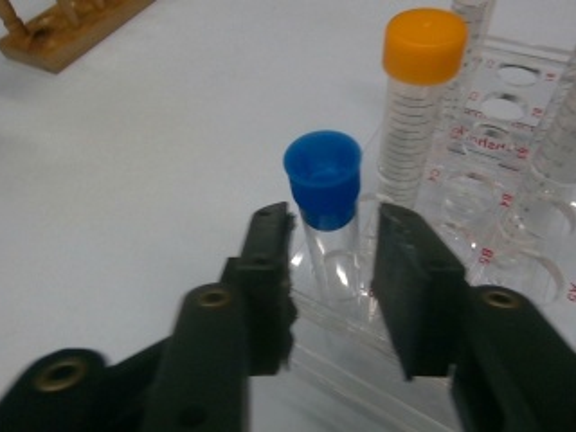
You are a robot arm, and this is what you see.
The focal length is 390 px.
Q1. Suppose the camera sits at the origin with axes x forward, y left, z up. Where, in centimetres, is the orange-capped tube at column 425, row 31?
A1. (9.9, -3.3, 4.7)

